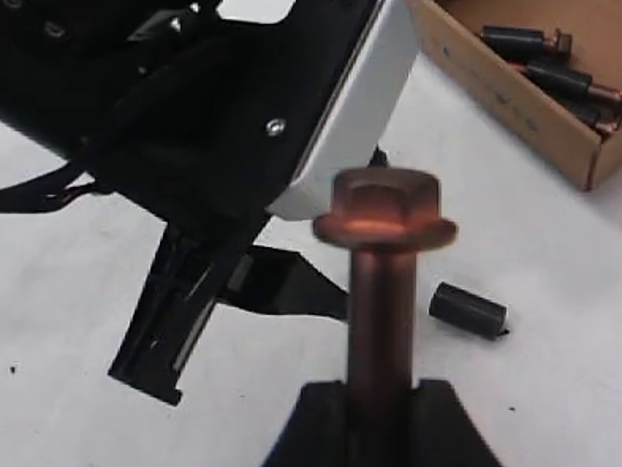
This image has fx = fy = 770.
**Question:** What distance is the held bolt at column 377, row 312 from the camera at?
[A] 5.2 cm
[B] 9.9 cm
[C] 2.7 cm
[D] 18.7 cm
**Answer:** [B]

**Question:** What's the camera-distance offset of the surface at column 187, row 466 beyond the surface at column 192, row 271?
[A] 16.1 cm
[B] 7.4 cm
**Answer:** [A]

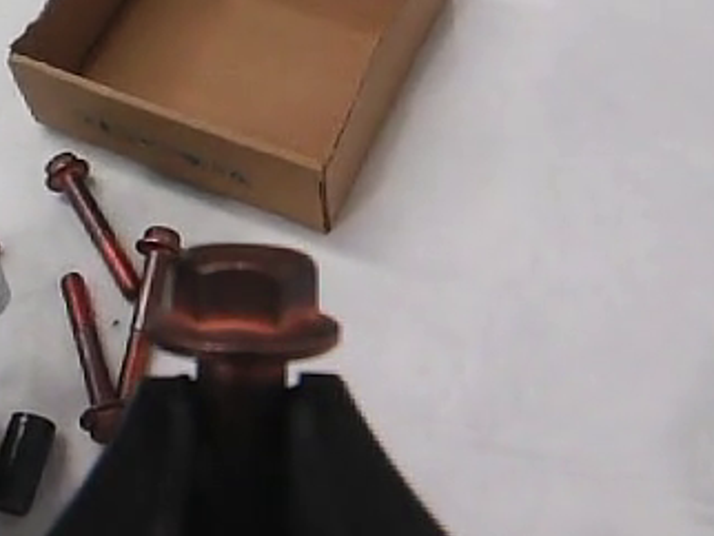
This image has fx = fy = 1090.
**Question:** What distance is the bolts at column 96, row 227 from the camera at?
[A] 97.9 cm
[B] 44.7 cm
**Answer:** [B]

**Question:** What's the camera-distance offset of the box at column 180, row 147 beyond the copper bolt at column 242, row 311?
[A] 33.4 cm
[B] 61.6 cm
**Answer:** [A]

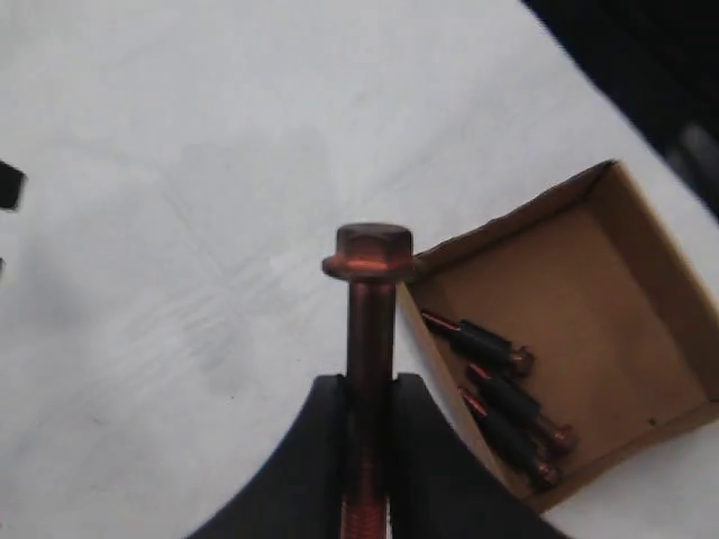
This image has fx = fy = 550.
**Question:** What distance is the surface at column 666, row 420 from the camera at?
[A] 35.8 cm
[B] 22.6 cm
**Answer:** [A]

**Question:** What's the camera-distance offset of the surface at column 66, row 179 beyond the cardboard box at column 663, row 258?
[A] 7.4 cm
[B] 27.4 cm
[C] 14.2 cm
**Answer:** [A]

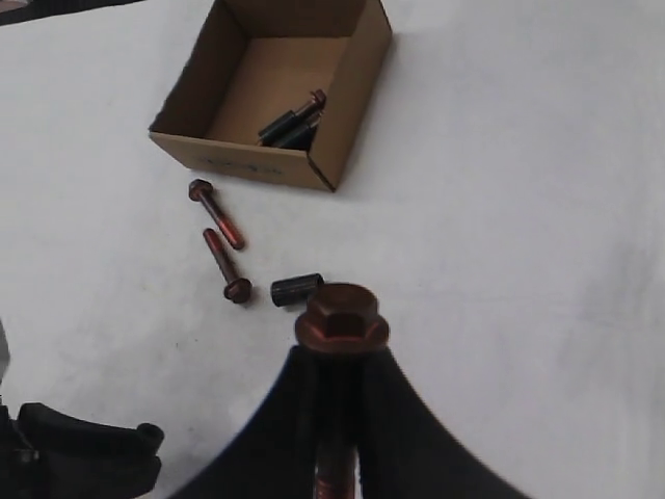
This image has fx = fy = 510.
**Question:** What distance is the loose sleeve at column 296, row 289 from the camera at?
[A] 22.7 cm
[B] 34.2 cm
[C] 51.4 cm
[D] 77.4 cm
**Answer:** [B]

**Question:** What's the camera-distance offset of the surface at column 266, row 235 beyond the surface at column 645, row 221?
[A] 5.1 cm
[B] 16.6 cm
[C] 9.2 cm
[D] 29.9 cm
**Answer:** [C]

